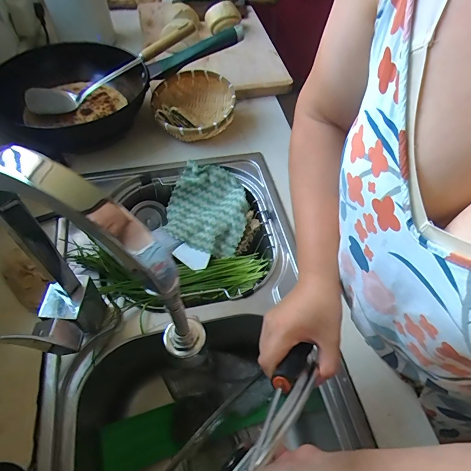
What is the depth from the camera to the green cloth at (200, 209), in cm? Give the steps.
Opposite edges: (224, 168), (194, 248)
True size across the view ≈ 16.7 cm
Apparent size = √((224 − 194)² + (248 − 168)²) = 85 px
Focal length ≈ 340 px
Distance from the camera = focal length × true size ÷ apparent size = 340 × 16.7 ÷ 85 = 66.8 cm
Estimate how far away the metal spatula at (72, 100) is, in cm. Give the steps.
Opposite edges: (25, 102), (195, 30)
True size across the view ≈ 37.1 cm
Apparent size = √((195 − 25)² + (102 − 30)²) = 185 px
Distance from the camera = focal length × true size ÷ apparent size = 340 × 37.1 ÷ 185 = 68.2 cm
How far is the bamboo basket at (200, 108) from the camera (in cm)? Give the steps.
Opposite edges: (150, 104), (235, 104)
True size across the view ≈ 18.0 cm
Apparent size = 235 − 150 = 85 px
Distance from the camera = focal length × true size ÷ apparent size = 340 × 18.0 ÷ 85 = 72.0 cm
